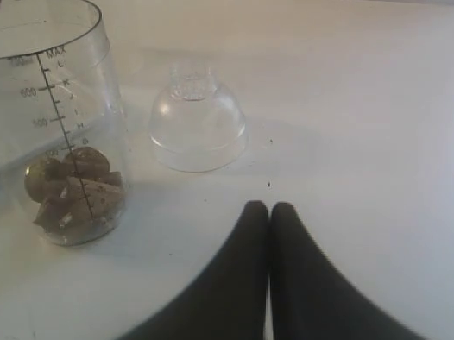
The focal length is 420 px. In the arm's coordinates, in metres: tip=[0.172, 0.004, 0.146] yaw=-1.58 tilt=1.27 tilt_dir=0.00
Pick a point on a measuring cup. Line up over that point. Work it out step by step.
Measuring cup: pixel (57, 143)
Going straight down, the gripper lands: below the image
Error right in the image ~ -0.118 m
Error up in the image ~ 0.112 m
Image right, in the arm's axes = (cos(yaw), sin(yaw)) = (cos(-1.58), sin(-1.58)) = (-0.009, -1.000)
Image up, in the arm's axes = (-sin(yaw), cos(yaw)) = (1.000, -0.009)
Move = error right * image right + error up * image up = -0.118 * (-0.009, -1.000) + 0.112 * (1.000, -0.009) = (0.113, 0.117) m
Target = tip + move = (0.172, 0.004) + (0.113, 0.117) = (0.285, 0.121) m
Length of the move = sqrt(0.113**2 + 0.117**2) = 0.163 m
Lined up before moving (within 0.02 m)? 0.163 >= 0.02, so no
